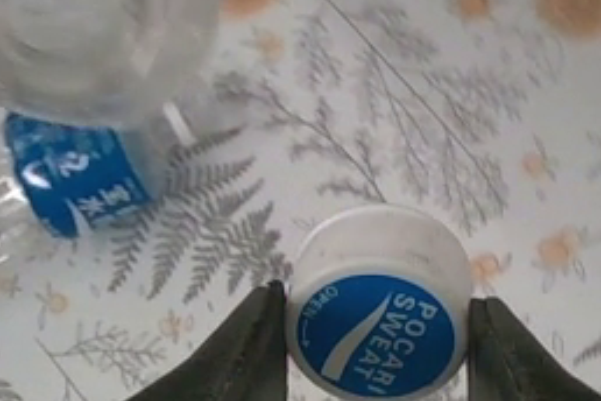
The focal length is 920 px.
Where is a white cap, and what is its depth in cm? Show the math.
Position in the image: (383, 283)
Endpoints: (287, 304), (467, 304)
Span in the image = 467 − 287 = 180 px
True span ≈ 2.6 cm
Distance = focal length × true span ÷ span in the image = 920 × 2.6 ÷ 180 = 13.3 cm
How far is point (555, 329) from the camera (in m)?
0.401
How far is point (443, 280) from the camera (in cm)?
13.4
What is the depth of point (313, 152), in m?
0.442
